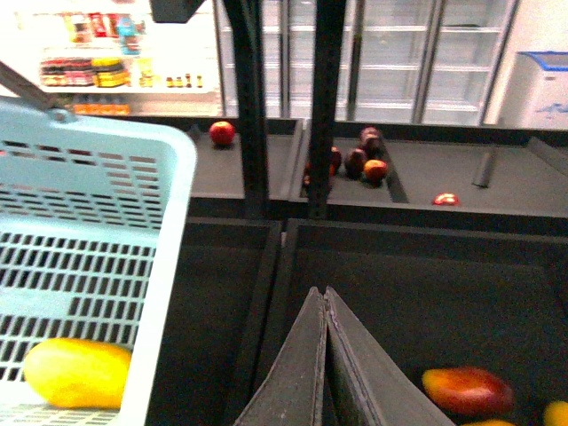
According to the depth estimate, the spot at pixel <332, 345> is 0.08 m from the camera.
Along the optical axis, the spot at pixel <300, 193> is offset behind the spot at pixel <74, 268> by 0.50 m.
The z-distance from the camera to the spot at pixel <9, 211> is 0.45 m.
